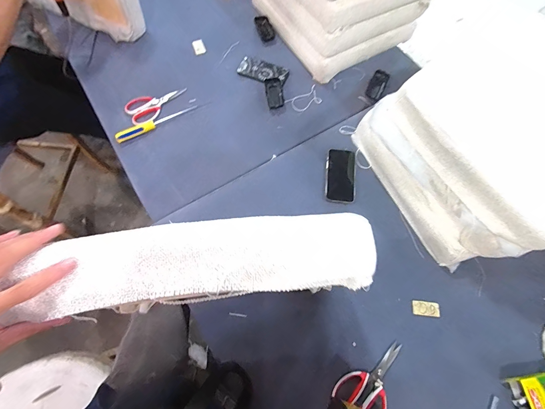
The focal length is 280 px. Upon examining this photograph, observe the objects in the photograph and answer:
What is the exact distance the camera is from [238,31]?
40.36 inches

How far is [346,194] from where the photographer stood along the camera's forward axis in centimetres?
77.6

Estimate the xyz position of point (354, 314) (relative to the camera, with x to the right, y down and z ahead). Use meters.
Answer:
(0.195, 0.261, 0.673)

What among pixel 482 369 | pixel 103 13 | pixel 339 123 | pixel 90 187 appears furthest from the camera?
pixel 90 187

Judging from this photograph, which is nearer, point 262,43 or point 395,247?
point 395,247

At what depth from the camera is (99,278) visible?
293mm

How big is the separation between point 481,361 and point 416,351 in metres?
0.144

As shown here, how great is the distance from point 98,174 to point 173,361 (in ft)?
4.895

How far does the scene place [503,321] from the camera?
2.231 feet

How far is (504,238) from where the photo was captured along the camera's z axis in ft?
1.900

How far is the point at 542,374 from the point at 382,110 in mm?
696

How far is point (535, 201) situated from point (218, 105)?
824 mm

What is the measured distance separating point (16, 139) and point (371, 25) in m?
1.247

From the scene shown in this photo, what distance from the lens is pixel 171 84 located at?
3.041 ft

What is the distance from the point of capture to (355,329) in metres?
0.665

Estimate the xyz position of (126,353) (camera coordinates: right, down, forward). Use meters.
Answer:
(-0.302, 0.307, 0.586)

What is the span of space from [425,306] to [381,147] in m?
0.408

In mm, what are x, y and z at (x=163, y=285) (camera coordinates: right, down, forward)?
(-111, 82, 290)

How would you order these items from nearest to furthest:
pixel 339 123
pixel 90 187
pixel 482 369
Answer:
1. pixel 482 369
2. pixel 339 123
3. pixel 90 187

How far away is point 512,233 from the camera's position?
561 millimetres

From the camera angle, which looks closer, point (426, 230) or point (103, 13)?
point (426, 230)

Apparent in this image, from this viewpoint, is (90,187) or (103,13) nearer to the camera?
(103,13)

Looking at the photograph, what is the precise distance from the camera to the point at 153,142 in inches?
33.07
